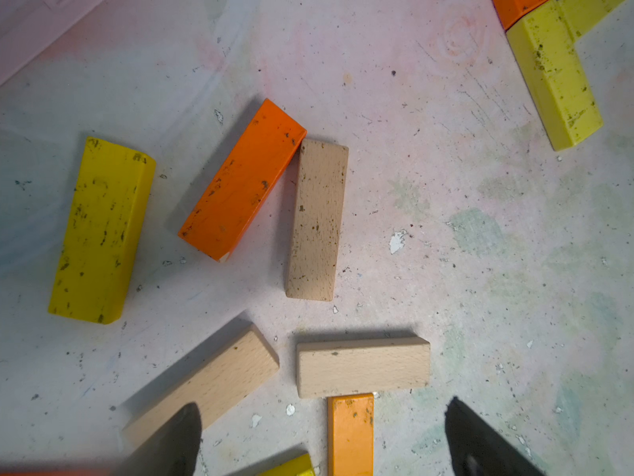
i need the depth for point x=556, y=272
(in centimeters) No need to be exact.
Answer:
20 centimeters.
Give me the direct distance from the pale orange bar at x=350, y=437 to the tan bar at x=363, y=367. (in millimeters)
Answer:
45 millimeters.
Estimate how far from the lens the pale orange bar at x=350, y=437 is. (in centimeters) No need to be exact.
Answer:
17 centimeters.
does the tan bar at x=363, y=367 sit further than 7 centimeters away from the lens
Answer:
Yep.
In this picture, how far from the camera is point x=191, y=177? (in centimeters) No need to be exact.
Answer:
16 centimeters.
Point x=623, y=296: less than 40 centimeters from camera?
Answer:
Yep.
